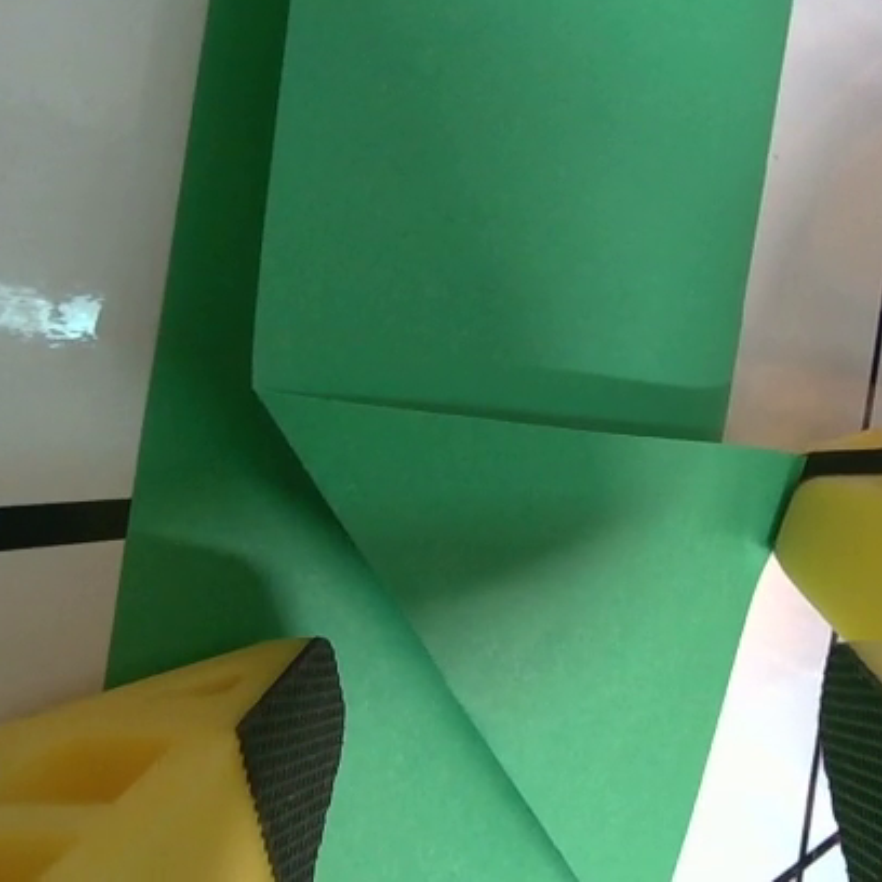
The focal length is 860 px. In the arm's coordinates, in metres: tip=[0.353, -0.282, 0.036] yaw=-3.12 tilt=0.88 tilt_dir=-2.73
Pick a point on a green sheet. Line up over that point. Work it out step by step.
Green sheet: pixel (532, 589)
Spot straight below the gripper: (469, 627)
Error right in the image ≈ 0.010 m
Error up in the image ≈ 0.002 m
Image right, in the arm's axes = (cos(yaw), sin(yaw)) = (cos(-3.12), sin(-3.12)) = (-1.000, -0.022)
Image up, in the arm's axes = (-sin(yaw), cos(yaw)) = (0.022, -1.000)
Move = error right × image right + error up × image up = 0.010 × (-1.000, -0.022) + 0.002 × (0.022, -1.000) = (-0.010, -0.002) m
New position = tip + move = (0.353, -0.282) + (-0.010, -0.002) = (0.343, -0.284) m
Distance to move = √((-0.010)² + (-0.002)²) = 0.010 m
Already lined up (within 0.02 m)? 0.010 < 0.02, so yes
